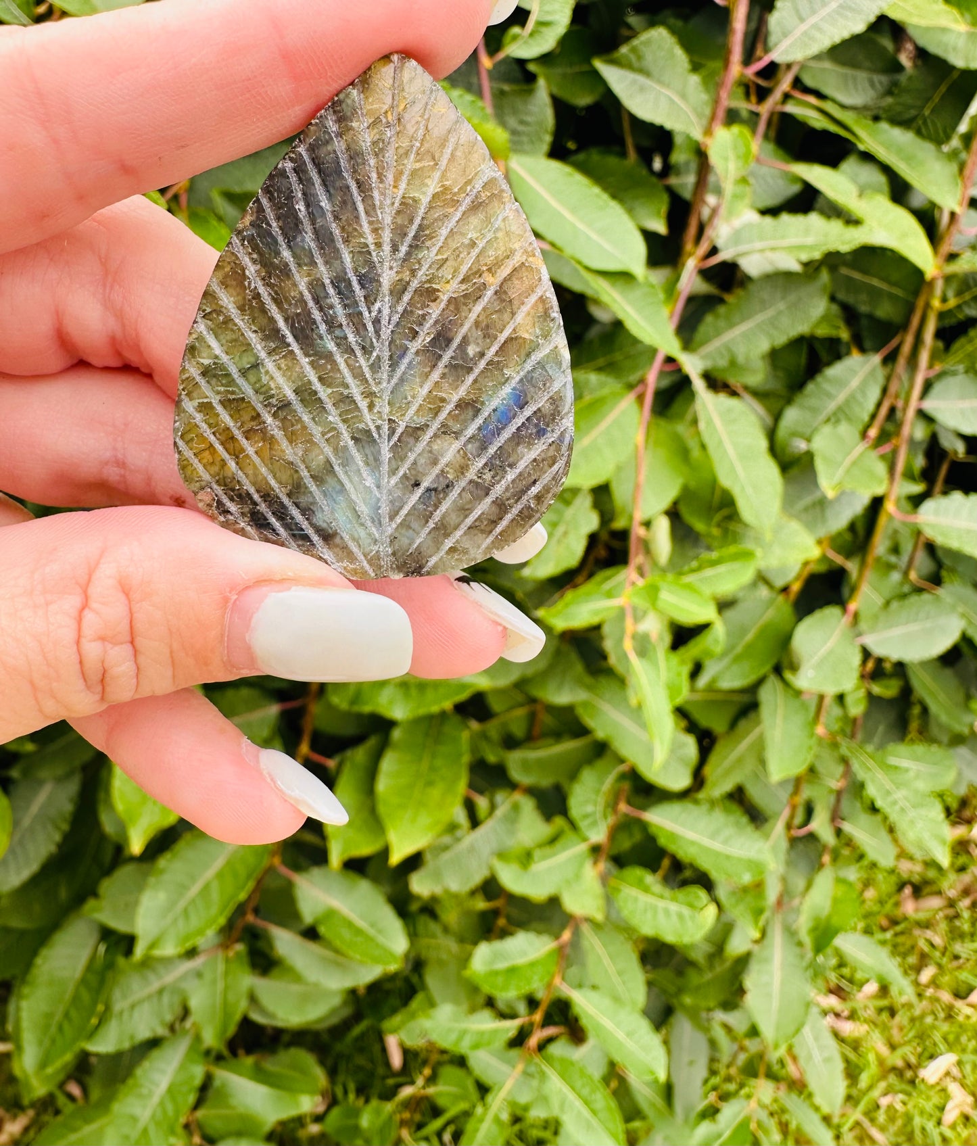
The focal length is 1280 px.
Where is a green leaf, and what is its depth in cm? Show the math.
Pixel: (57, 1005)
Opposite edges: (28, 1099), (85, 918)
Span in the image = √((85 - 28)² + (1099 - 918)²) = 190 px
True span ≈ 6.0 cm
Depth = focal length · true span / span in the image = 1280 · 6.0 / 190 = 40.4 cm
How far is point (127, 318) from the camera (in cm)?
30.6
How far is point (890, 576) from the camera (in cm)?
42.2
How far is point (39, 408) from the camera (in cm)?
31.5
